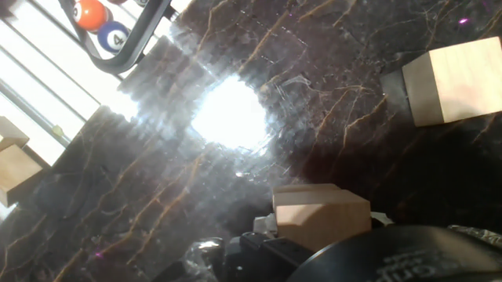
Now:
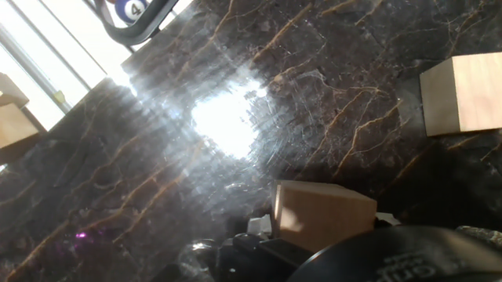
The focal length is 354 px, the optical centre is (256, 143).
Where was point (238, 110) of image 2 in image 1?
[229, 123]
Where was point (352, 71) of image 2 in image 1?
[335, 72]
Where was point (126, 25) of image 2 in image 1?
[112, 55]
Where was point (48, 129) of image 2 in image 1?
[51, 164]
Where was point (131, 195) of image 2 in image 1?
[138, 217]
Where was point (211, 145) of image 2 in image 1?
[208, 160]
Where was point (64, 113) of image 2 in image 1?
[64, 147]
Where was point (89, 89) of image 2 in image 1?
[85, 121]
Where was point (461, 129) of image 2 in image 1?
[445, 121]
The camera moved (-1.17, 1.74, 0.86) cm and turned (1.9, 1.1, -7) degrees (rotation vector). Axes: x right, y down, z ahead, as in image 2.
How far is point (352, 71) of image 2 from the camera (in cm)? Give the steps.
In image 1: (335, 72)
Lens distortion: small
With the camera's turn undone = (335, 72) rotated by (-1.9, -1.1, 7) degrees = (335, 94)
Parallax in y = 94 - 71 = 23 px
Pixels from centre = 94 - 143 = -49 px
Depth = (focal length * move down - pixels from centre * move ahead) / parallax = (354 * 1.74 - (-49) * 0.86) / 23 = (615.96 - (-42.14)) / 23 = 658.1 / 23 = 28.6 cm
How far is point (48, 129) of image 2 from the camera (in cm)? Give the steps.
In image 1: (51, 164)
Lens distortion: small
With the camera's turn undone = (51, 164) rotated by (-1.9, -1.1, 7) degrees = (40, 150)
Parallax in y = 150 - 129 = 21 px
Pixels from centre = 150 - 143 = 7 px
Depth = (focal length * move down - pixels from centre * move ahead) / parallax = (354 * 1.74 - 7 * 0.86) / 21 = (615.96 - 6.02) / 21 = 609.94 / 21 = 29.0 cm
